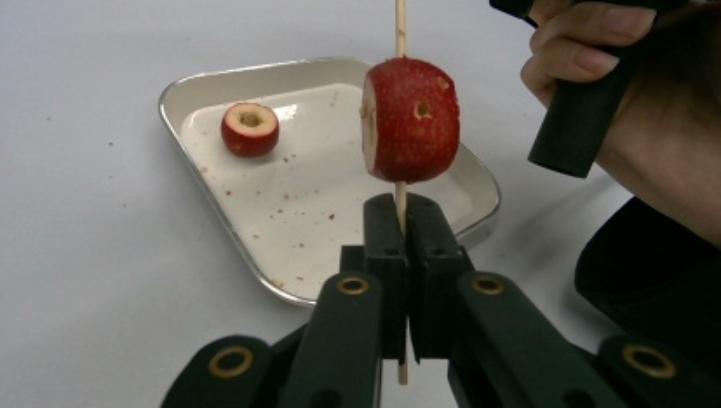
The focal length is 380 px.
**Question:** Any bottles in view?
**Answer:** no

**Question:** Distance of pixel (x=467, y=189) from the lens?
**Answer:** 233 mm

